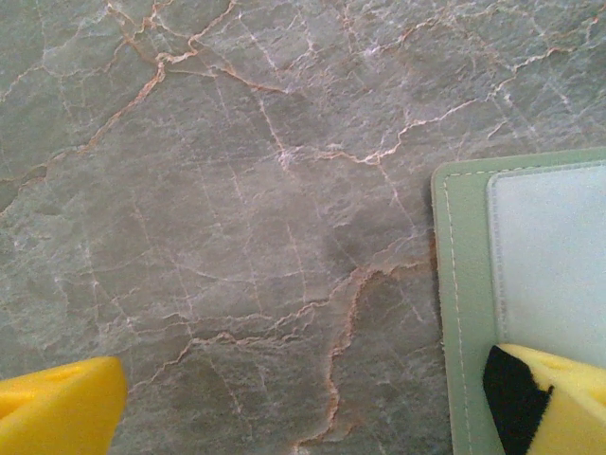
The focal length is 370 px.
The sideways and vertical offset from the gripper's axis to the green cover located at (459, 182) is 43 mm right and 39 mm up.
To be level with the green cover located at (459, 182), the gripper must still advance 29 mm.
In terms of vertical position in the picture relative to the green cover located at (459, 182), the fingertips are further down.
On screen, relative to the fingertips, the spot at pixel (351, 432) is lower.
